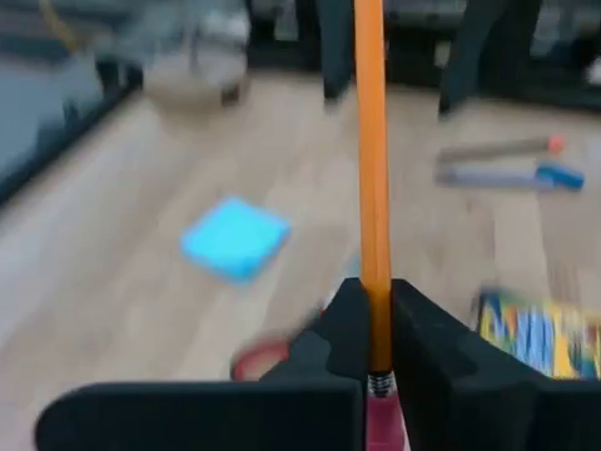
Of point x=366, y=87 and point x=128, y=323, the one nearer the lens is point x=366, y=87.
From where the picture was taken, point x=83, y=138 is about 21 inches away.
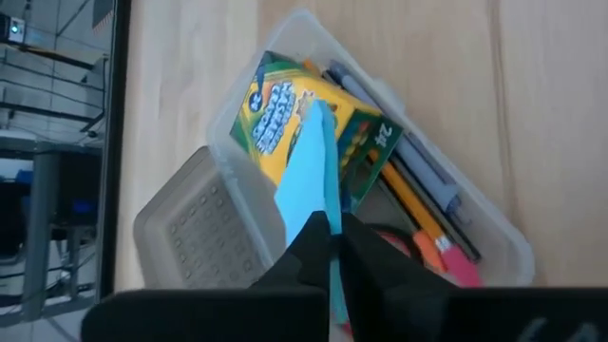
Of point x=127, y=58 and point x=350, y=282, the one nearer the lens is point x=350, y=282.
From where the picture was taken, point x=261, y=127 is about 8 inches away.
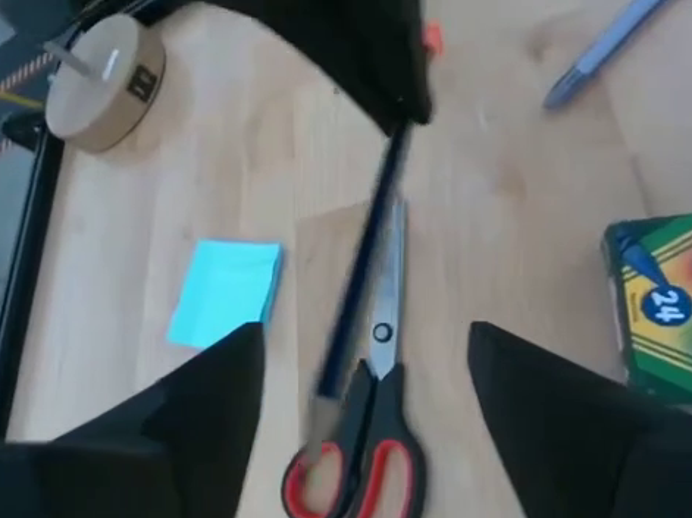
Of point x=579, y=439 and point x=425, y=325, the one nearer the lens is point x=579, y=439.
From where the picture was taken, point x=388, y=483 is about 9 inches away.
